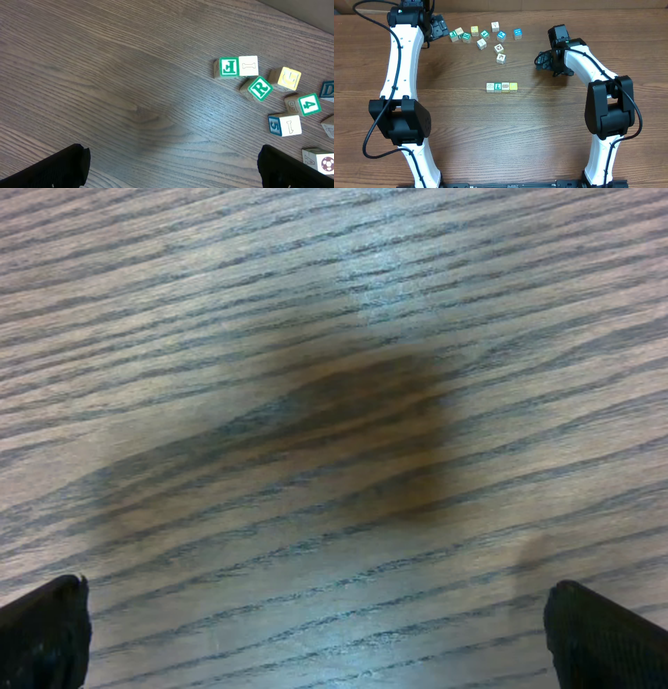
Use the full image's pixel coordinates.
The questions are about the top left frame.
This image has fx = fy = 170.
* **the white cube located at (248, 66) lateral offset:** Right 12.5 cm.
* **axial distance tip to the white cube located at (248, 66):** 17.9 cm.
